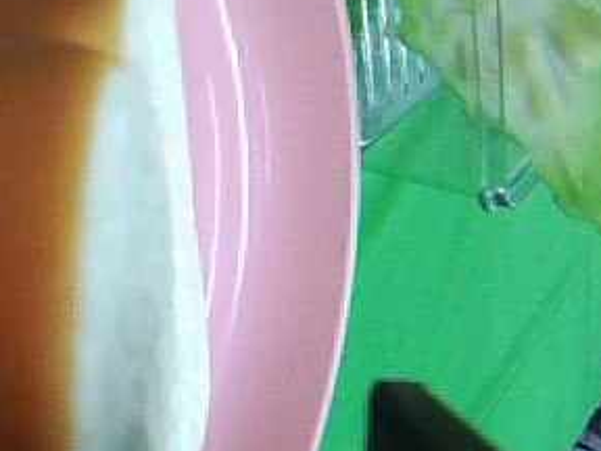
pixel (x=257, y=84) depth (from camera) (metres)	0.231
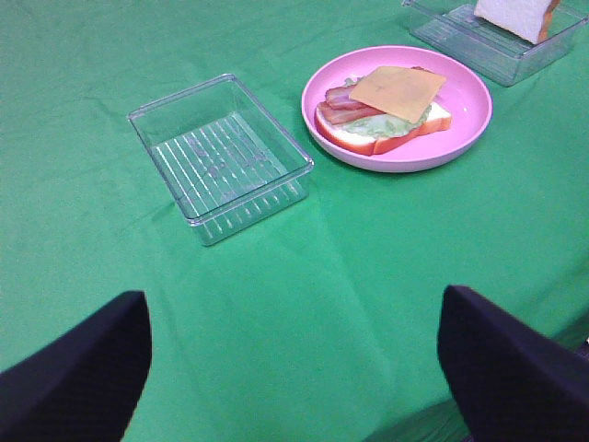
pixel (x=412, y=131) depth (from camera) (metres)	0.495
